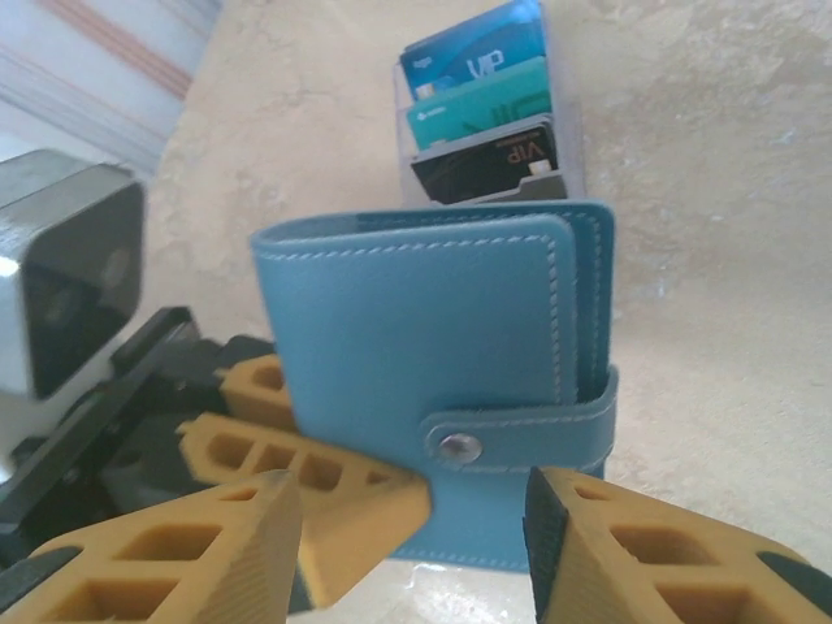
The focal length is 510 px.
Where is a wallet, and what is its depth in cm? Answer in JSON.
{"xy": [428, 351], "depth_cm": 11.3}
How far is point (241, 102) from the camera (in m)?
0.54
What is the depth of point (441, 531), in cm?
14.1
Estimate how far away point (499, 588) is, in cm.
28.2
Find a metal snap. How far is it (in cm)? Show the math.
Pixel: (456, 447)
Endpoints: (439, 442), (480, 454)
Size in the image = sqrt((480 - 439)**2 + (454 - 442)**2) = 43 px
Real size ~ 1.0 cm
Depth = focal length * real size / size in the image = 510 * 1.0 / 43 = 11.9 cm
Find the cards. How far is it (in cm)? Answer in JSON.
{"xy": [477, 104], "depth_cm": 30.4}
